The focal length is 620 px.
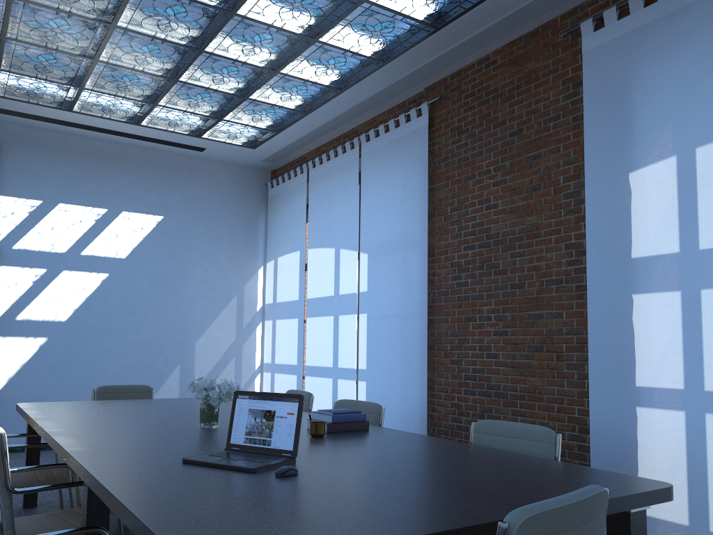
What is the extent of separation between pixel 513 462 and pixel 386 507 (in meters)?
1.00

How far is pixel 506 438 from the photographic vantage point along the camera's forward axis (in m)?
3.19

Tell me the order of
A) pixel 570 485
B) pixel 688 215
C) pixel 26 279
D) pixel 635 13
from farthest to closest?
pixel 26 279
pixel 635 13
pixel 688 215
pixel 570 485

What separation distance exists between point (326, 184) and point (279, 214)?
1359 mm

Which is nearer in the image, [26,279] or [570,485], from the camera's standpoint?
[570,485]

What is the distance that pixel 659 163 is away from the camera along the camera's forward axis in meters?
4.11

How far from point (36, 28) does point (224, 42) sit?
160 centimetres

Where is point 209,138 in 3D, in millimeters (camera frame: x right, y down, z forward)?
(-1934, -2011, 8103)

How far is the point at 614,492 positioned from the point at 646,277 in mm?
2408

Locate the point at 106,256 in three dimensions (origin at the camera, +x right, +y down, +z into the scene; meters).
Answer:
(-3.28, -0.47, 8.10)

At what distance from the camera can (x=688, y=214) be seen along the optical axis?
12.9 ft

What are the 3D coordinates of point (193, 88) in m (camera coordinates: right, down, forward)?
(-1.73, -2.16, 6.54)

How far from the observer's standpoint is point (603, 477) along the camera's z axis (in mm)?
2377

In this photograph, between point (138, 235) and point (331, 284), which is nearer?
point (331, 284)

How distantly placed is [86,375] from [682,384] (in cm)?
680

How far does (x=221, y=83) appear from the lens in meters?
6.40

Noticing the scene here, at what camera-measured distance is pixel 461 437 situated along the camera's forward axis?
18.5 ft

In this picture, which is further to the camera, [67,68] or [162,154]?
[162,154]

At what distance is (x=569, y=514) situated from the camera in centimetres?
154

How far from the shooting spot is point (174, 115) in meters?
7.31

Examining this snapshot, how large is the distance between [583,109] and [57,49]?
469 centimetres

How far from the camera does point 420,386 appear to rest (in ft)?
19.8

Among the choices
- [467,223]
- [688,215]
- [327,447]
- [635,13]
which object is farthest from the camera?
[467,223]
